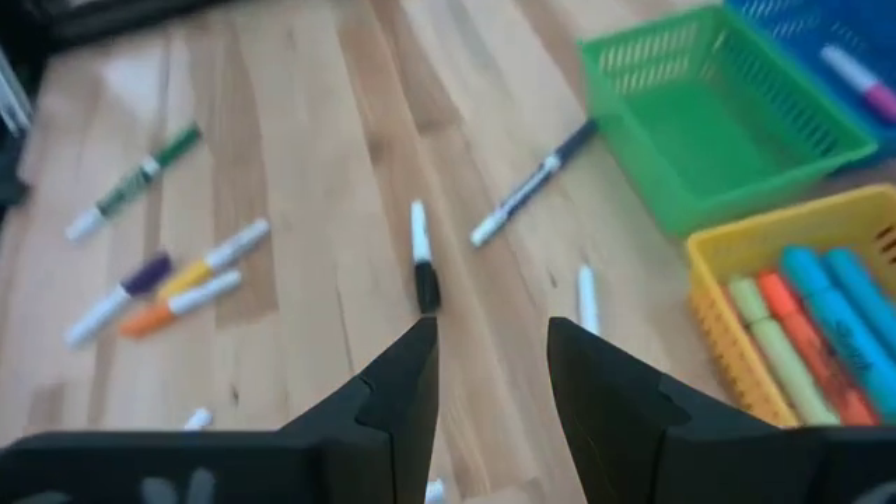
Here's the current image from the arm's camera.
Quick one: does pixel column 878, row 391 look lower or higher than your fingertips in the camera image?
Lower
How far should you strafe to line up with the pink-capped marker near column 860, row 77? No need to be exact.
Right 28 centimetres
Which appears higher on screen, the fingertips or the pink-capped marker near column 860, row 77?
The pink-capped marker near column 860, row 77
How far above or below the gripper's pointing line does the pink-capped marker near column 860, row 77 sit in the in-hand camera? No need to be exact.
Up 6 centimetres
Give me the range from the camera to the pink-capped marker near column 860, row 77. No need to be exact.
32 centimetres
